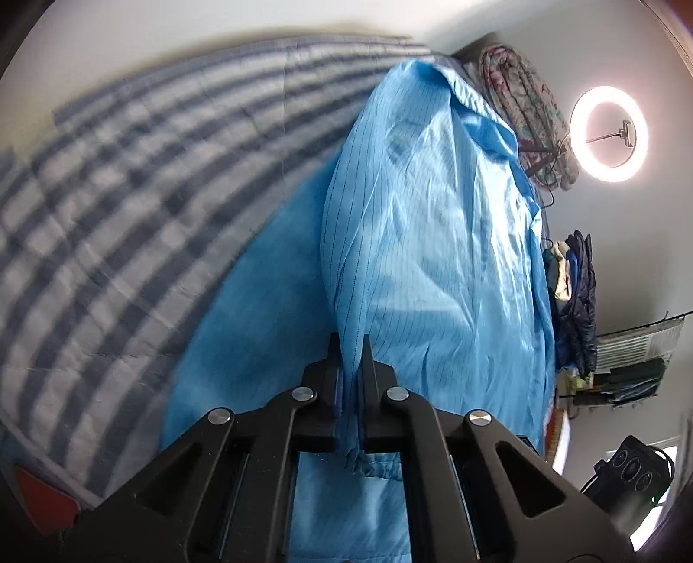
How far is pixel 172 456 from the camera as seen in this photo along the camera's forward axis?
4.5 cm

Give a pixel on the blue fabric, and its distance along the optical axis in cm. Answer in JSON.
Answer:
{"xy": [432, 238], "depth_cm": 20.5}

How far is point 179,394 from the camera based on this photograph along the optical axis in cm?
8.6

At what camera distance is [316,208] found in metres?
0.143

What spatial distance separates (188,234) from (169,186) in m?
0.026

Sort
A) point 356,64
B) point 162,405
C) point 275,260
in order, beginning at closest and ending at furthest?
point 162,405, point 275,260, point 356,64

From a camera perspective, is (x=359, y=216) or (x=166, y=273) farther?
(x=359, y=216)

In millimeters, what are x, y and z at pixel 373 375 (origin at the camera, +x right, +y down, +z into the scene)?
(9, 35, 89)

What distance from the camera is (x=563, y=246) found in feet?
2.077

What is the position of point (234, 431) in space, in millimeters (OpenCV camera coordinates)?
(-32, 44, 62)

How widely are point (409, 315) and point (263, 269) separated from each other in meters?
0.092

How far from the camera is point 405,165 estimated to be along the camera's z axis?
200 mm

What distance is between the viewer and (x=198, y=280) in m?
0.105

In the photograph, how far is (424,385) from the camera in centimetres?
16.6

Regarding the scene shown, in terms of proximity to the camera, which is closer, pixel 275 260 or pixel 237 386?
pixel 237 386

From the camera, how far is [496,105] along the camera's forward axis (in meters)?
0.909

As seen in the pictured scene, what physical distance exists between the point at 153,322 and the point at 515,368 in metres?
0.396

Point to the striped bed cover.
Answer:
[108, 195]

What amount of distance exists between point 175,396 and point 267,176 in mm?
118
